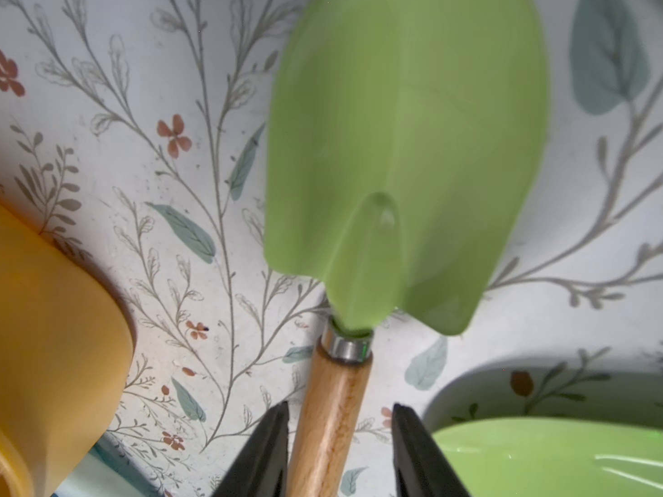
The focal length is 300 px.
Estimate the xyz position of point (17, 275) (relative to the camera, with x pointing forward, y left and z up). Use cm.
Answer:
(13.6, 13.4, -1.1)

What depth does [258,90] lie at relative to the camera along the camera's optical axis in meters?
0.10

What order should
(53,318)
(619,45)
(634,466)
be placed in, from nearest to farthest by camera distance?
(619,45) < (634,466) < (53,318)

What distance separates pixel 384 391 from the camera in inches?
5.17

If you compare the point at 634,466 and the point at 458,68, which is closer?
the point at 458,68

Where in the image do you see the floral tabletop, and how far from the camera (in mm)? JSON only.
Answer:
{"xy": [158, 219], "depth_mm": 133}

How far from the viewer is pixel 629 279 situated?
3.27 inches

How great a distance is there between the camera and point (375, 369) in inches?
5.02

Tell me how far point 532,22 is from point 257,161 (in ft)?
0.28

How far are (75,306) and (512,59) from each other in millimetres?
190

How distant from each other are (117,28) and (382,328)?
13.4 centimetres

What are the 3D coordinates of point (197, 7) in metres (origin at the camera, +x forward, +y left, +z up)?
(0.093, 0.040, 0.067)

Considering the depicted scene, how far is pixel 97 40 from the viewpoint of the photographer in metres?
0.11

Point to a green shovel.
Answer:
(407, 138)

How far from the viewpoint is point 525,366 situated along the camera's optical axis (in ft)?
0.34

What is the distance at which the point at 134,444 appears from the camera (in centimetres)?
23.3

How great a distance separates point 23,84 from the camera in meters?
0.13

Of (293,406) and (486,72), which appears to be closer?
(486,72)

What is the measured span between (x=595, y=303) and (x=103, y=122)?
18.2cm
